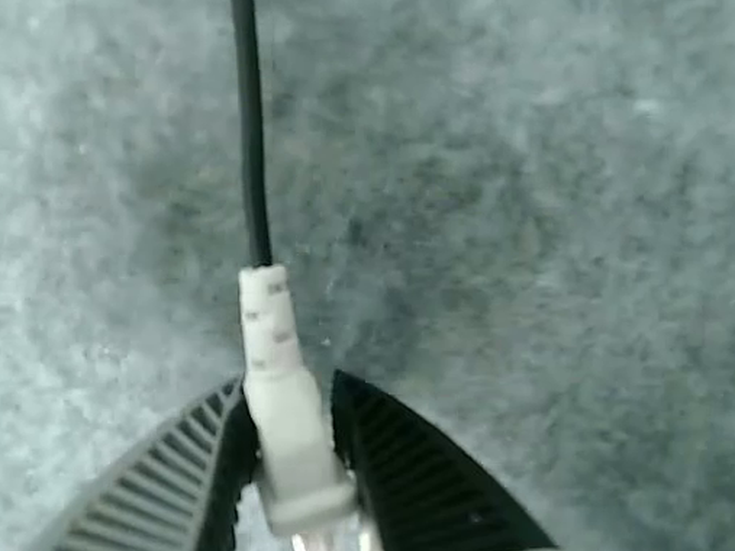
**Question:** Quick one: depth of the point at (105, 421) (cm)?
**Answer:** 14.0 cm

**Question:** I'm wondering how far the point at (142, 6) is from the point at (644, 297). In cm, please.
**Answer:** 10.3 cm

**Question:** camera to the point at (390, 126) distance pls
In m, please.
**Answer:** 0.116 m

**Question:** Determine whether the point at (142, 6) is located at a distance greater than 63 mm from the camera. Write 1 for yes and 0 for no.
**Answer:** 1

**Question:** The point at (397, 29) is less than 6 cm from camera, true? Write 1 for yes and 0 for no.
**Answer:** 0

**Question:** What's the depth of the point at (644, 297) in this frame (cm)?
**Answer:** 11.8 cm

